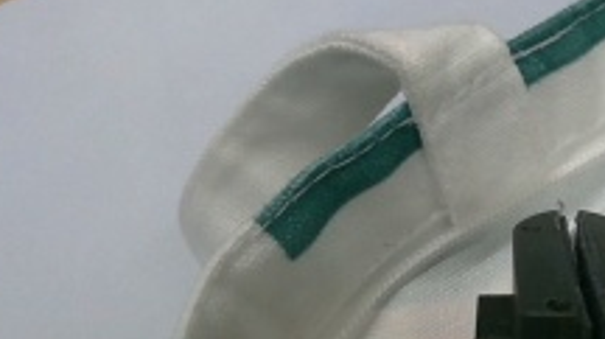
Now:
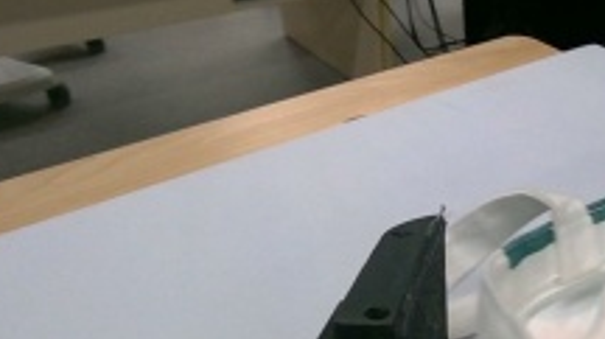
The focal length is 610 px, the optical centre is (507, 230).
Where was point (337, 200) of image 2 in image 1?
[171, 57]
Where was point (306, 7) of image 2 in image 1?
out of view
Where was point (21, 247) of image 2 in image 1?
out of view
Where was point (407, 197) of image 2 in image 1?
[278, 40]
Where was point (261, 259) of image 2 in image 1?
[46, 175]
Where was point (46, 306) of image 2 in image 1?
out of view
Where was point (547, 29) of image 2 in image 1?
out of view
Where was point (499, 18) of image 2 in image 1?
out of view
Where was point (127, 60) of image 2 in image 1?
out of view
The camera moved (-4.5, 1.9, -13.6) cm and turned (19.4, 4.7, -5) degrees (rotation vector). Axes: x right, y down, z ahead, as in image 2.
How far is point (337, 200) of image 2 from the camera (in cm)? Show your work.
In image 1: (171, 57)
Lens distortion: small
Without the rotation = (171, 57) rotated by (-19.4, -4.7, 5) degrees = (127, 234)
Parallax in x = 127 − 337 = -210 px
Pixels from centre = 127 − 507 = -380 px
Depth = (focal length × move right − pixels from centre × move ahead) ÷ parallax = (610 × (-4.5) − (-380) × (-13.6)) ÷ (-210) = (-2745 − 5168) ÷ (-210) = -7913 ÷ (-210) = 37.7 cm
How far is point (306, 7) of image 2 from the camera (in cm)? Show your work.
In image 1: out of view, so can't triangulate
Depth ≈ 176.0 cm
